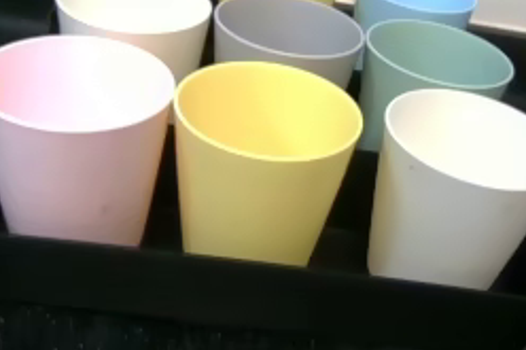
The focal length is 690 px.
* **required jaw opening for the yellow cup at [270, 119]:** 64 mm
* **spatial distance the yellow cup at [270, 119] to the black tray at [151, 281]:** 87 mm
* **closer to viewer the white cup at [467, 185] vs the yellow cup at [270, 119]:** The white cup
